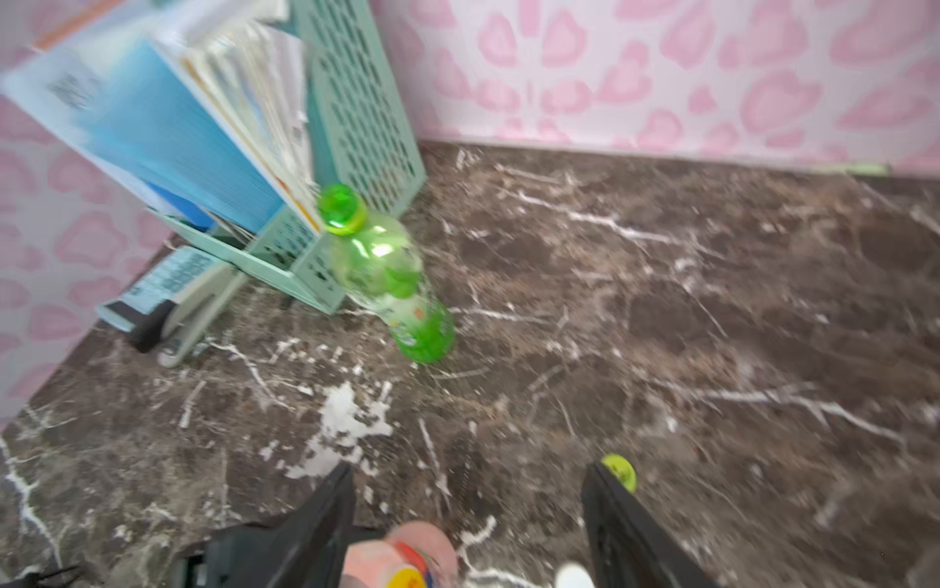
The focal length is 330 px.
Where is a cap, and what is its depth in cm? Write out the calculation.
Location: (344, 211)
Endpoints: (322, 218), (362, 200)
Size in pixels = sqrt((362 - 322)^2 + (218 - 200)^2) = 44 px
Actual size: about 2.9 cm
Distance = focal length * actual size / size in pixels = 330 * 2.9 / 44 = 21.8 cm
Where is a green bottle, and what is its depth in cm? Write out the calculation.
Location: (373, 256)
Endpoints: (347, 292), (418, 254)
Size in pixels = sqrt((418 - 347)^2 + (292 - 254)^2) = 81 px
Actual size: about 6.0 cm
Distance = focal length * actual size / size in pixels = 330 * 6.0 / 81 = 24.4 cm
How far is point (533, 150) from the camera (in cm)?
52.4
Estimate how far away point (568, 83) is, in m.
0.471
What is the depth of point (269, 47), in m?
0.278
